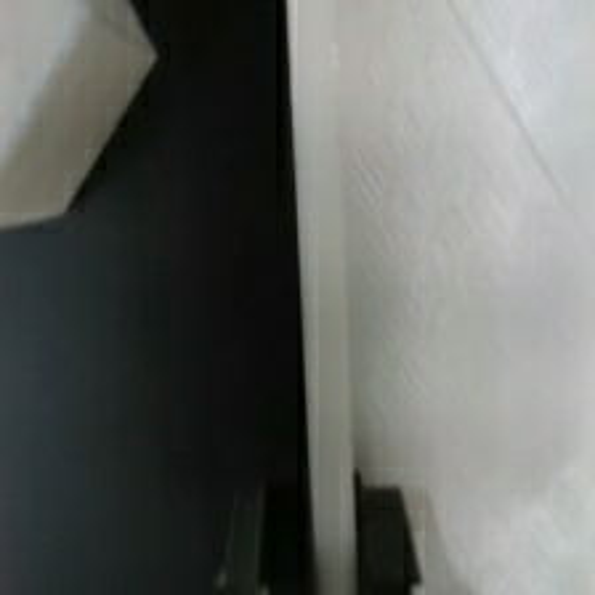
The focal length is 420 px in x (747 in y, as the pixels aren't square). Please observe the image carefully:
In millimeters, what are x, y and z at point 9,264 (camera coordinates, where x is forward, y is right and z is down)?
(98, -69, -4)

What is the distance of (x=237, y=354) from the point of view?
100 millimetres

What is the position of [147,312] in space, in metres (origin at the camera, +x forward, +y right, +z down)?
(0.100, -0.037, 0.003)

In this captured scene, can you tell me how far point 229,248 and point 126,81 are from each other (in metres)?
0.03

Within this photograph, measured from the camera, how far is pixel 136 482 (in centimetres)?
10.3

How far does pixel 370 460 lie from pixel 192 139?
6.4 centimetres

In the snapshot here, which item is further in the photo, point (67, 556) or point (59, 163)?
point (67, 556)

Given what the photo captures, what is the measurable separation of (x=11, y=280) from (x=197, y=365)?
0.04 m

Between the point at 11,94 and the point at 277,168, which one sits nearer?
the point at 11,94

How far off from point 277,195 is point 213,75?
21mm

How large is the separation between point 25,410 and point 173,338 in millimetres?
38

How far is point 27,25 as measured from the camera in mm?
65

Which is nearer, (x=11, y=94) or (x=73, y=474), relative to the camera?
(x=11, y=94)

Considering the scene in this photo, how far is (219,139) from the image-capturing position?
0.10 meters

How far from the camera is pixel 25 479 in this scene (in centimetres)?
10.3

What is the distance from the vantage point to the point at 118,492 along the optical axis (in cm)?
10.4

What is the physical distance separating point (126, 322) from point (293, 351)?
4.0 cm

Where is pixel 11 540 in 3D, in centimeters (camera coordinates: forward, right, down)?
(10.5, -7.2, 3.5)

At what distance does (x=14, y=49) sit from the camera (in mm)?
65

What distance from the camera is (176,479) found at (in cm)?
10.3

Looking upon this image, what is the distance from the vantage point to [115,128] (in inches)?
3.77
